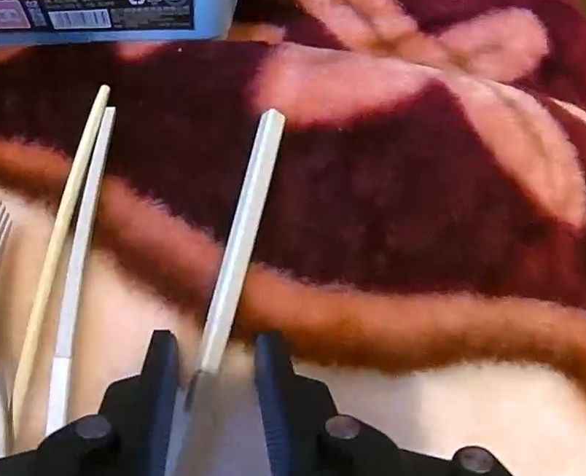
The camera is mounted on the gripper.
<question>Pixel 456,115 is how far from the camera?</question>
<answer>The camera is separated from pixel 456,115 by 160 millimeters.</answer>
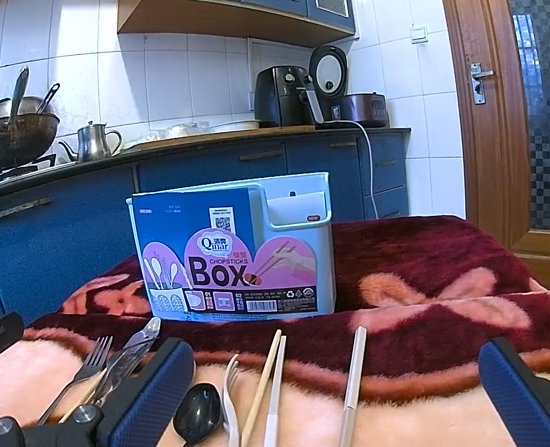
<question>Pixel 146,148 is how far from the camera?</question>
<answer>The camera is separated from pixel 146,148 by 737 millimeters.</answer>
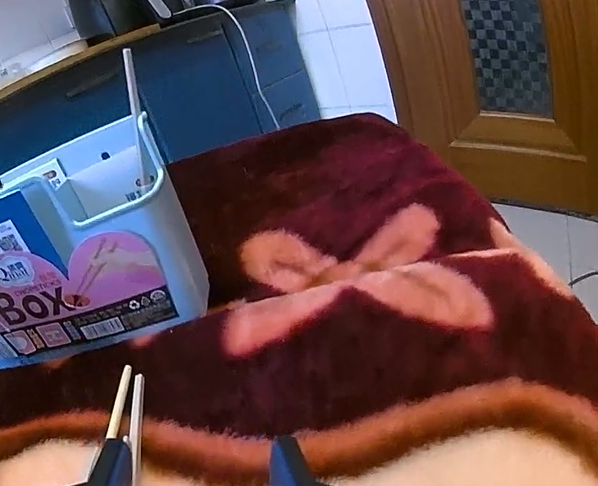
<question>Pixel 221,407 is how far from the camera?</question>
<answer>The camera is separated from pixel 221,407 by 179 millimeters.</answer>
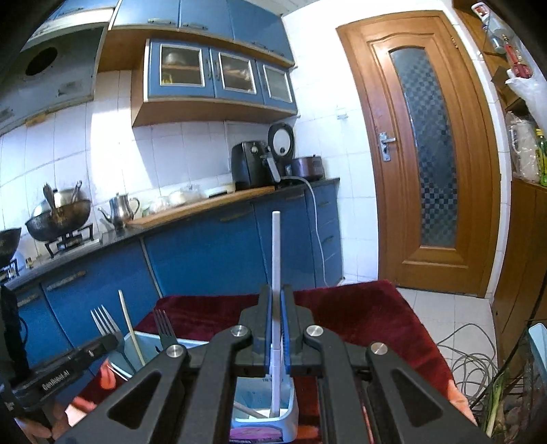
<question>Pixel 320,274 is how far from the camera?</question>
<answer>The camera is separated from pixel 320,274 by 1306 millimeters.</answer>
